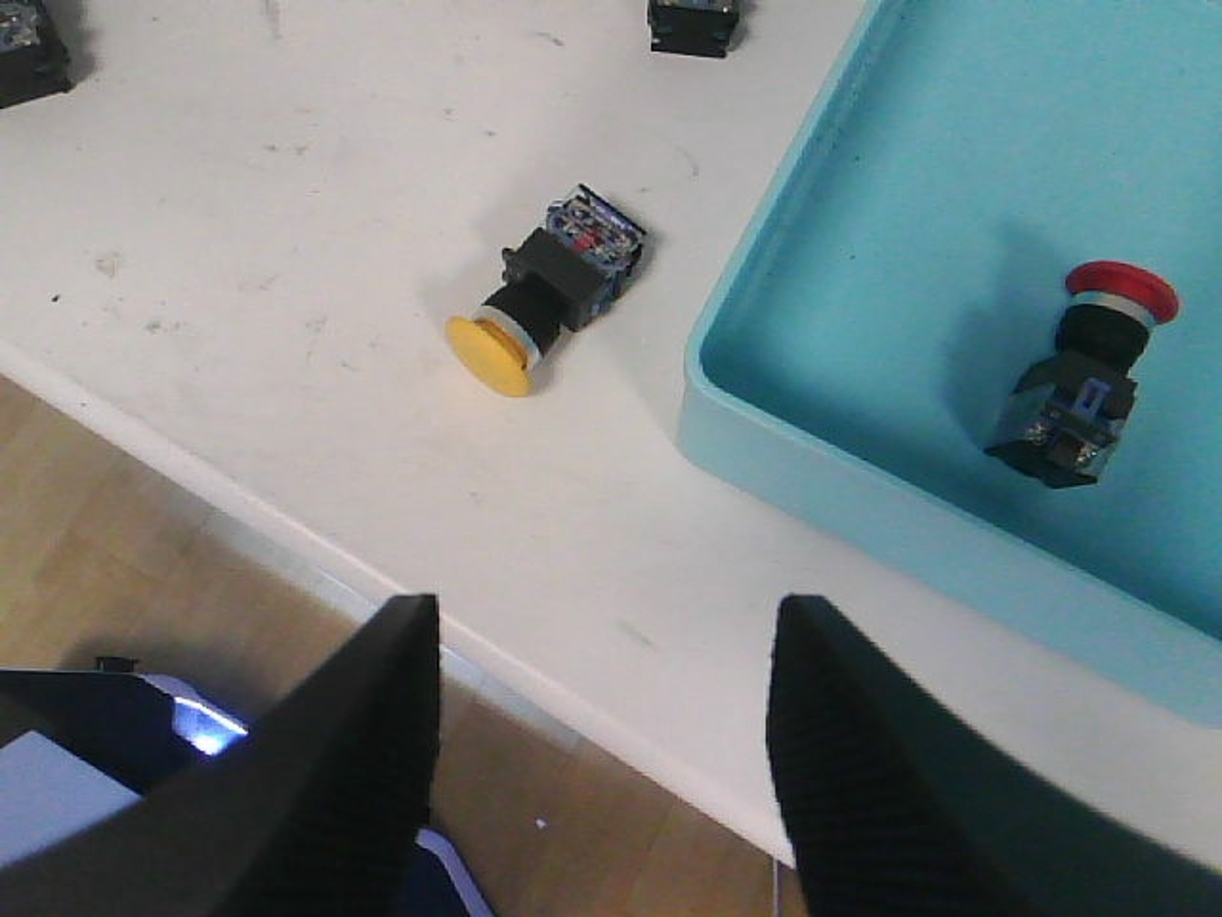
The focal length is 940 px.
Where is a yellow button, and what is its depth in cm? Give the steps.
Location: (482, 344)
Opposite edges: (454, 317), (530, 393)
Size in the image = sqrt((530 - 454)^2 + (393 - 317)^2) = 107 px
True size: about 3.8 cm
Distance from the camera = focal length * true size / size in the image = 940 * 3.8 / 107 = 33.4 cm
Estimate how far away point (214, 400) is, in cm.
35.4
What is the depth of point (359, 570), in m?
0.34
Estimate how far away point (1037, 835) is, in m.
0.07
